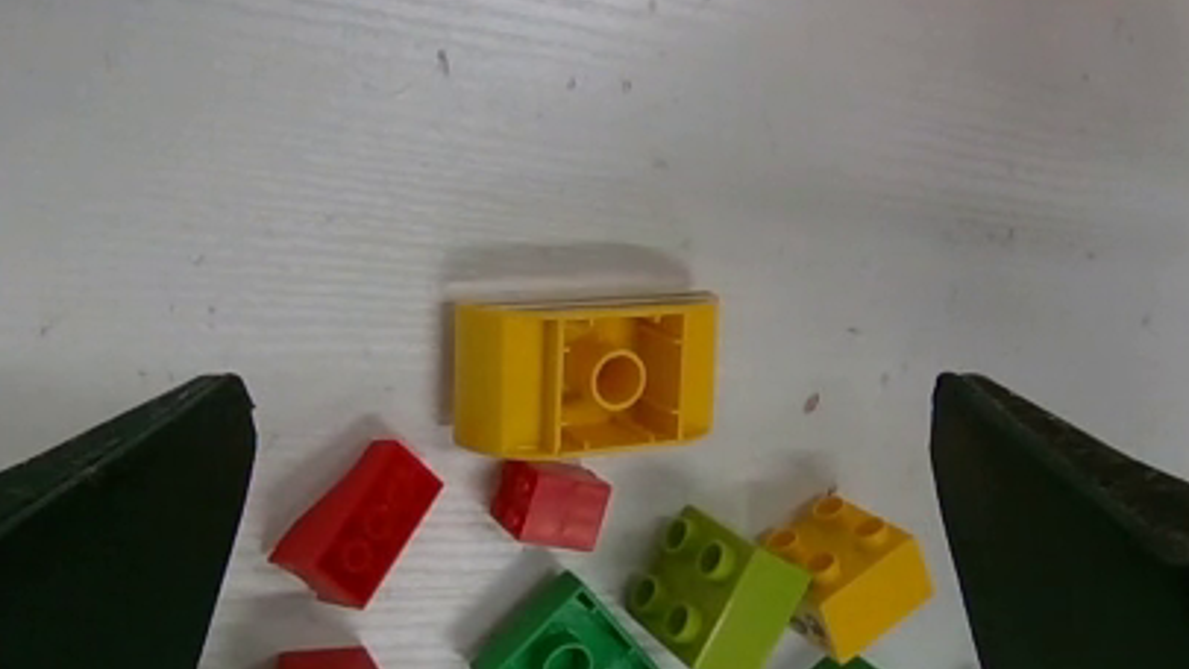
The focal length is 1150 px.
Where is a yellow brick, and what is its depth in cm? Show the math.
Location: (870, 579)
Edges: (801, 515), (888, 626)
Apparent size = sqrt((888 - 801)^2 + (626 - 515)^2) = 141 px
Physical size: about 3.5 cm
Depth = focal length * physical size / apparent size = 1150 * 3.5 / 141 = 28.5 cm
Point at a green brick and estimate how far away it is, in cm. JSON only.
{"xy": [565, 667], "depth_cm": 27.0}
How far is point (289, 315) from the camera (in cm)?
23.4
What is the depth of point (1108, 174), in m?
0.341
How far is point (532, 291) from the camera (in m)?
0.260
